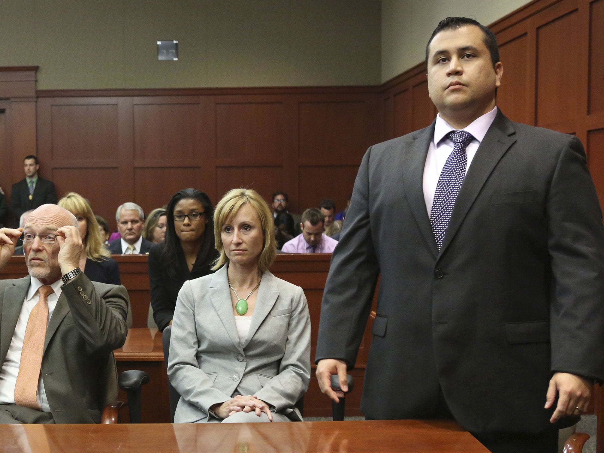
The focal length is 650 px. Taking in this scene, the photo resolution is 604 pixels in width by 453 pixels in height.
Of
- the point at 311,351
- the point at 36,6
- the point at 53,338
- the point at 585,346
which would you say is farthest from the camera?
the point at 36,6

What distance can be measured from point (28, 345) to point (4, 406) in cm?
21

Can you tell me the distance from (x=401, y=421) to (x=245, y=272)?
3.83 ft

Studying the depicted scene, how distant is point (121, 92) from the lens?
382 inches

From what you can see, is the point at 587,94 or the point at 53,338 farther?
the point at 587,94

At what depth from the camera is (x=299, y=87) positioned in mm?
9798

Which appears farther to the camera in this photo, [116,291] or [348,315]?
[116,291]

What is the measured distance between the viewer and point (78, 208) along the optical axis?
3.93m

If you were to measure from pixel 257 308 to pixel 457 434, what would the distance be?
3.70ft

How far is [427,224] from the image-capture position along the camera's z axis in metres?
1.55

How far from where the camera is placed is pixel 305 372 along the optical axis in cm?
240

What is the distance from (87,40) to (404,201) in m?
9.13

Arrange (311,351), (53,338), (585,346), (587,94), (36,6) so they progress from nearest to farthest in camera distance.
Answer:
(585,346)
(53,338)
(311,351)
(587,94)
(36,6)

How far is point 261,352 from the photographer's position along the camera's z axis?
2.40m

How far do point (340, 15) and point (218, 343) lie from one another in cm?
821

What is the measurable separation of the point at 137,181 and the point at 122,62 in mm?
1771

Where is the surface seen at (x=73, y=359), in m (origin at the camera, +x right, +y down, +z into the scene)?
(-0.80, 0.47, 2.30)

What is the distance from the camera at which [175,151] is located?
32.3 feet

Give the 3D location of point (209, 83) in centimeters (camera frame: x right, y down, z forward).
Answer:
(-139, -214, 979)

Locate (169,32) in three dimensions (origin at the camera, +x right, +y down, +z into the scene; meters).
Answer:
(-1.97, -2.88, 9.68)

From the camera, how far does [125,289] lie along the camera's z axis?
252 centimetres

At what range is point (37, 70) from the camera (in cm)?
960
